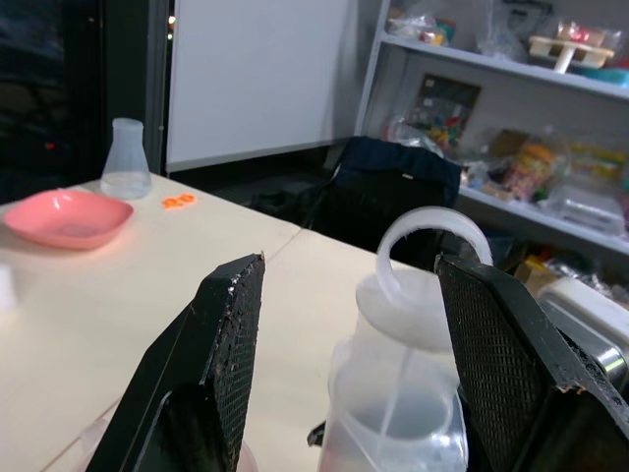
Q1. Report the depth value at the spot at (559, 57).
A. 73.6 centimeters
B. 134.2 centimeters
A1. B

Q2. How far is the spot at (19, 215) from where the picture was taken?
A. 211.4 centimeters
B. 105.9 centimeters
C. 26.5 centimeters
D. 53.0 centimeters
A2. D

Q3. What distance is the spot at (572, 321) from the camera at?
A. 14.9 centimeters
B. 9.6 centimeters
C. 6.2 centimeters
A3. A

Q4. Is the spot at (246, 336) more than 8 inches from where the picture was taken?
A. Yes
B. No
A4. B

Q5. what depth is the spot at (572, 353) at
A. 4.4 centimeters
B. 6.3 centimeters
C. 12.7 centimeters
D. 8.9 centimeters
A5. B

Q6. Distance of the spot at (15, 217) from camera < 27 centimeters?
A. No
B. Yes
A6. A

